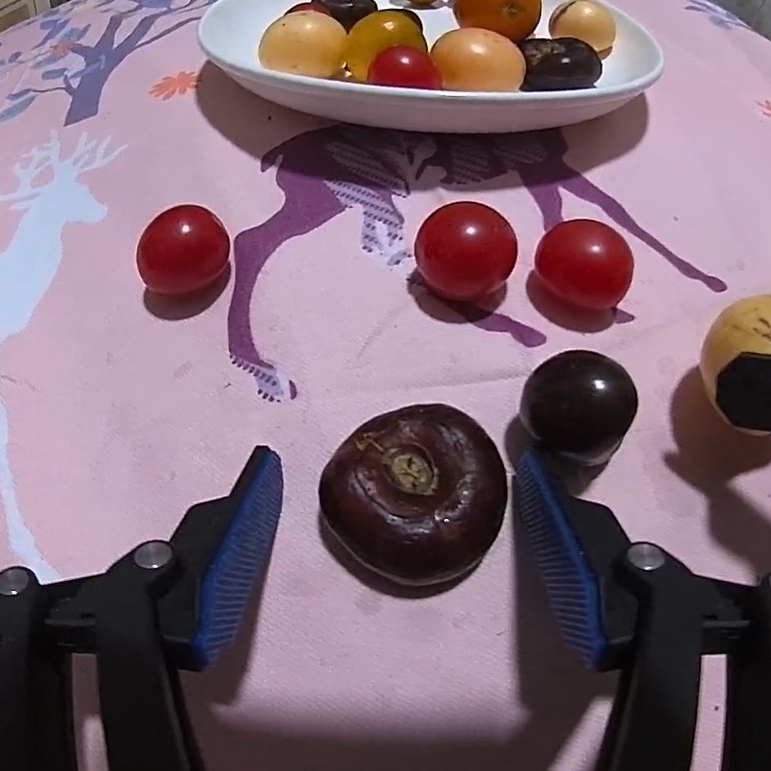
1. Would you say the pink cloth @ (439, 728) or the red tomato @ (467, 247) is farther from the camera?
The red tomato
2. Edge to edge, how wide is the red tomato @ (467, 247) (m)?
0.030 m
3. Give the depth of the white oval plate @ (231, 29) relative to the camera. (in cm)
23.2 cm
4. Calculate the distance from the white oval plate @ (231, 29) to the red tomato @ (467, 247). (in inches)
8.1 in
